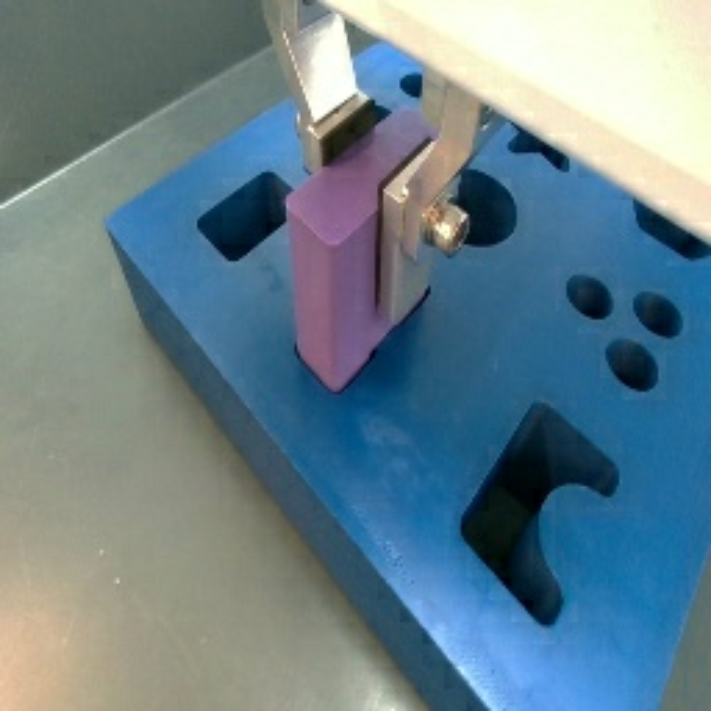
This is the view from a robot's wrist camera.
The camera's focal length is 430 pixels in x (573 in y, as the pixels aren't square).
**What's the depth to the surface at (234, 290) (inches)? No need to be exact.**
7 in.

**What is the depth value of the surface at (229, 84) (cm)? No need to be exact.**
34 cm.

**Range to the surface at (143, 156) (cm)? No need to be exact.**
30 cm.

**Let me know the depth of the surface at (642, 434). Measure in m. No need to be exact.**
0.15 m.

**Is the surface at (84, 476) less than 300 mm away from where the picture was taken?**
Yep.

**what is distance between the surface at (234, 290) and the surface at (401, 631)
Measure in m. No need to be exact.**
0.11 m.

